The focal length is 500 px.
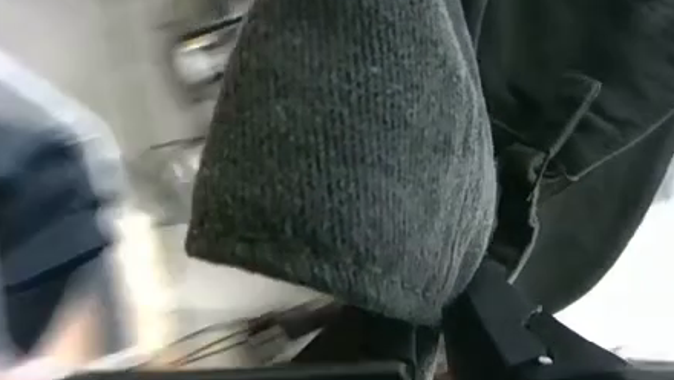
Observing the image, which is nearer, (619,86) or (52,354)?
(619,86)

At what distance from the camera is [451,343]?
0.285ft

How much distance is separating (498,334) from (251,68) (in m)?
0.056

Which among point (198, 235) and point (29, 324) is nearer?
point (198, 235)

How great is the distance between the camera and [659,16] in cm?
15.6

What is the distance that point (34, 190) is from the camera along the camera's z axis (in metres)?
0.491

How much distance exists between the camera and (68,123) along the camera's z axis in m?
0.511

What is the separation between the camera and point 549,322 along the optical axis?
0.225 ft

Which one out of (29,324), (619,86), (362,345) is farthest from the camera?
(29,324)

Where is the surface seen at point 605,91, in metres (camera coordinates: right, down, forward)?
(0.093, -0.034, 0.161)

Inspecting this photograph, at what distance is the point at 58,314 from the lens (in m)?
0.511

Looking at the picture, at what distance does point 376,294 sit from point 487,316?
0.059 ft

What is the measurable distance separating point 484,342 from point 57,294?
534 millimetres

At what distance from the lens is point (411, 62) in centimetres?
8.3

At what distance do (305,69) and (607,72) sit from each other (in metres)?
0.128

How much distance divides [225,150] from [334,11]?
0.029 meters

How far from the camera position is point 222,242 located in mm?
82

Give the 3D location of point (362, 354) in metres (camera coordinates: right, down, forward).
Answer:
(0.003, 0.020, 0.062)

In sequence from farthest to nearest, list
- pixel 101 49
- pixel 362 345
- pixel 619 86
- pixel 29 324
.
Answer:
pixel 101 49 → pixel 29 324 → pixel 619 86 → pixel 362 345

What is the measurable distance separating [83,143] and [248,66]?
1.657 feet

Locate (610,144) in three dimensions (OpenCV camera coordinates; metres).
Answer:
(0.095, -0.016, 0.163)

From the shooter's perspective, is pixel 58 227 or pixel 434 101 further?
pixel 58 227

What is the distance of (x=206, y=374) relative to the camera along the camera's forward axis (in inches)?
1.46
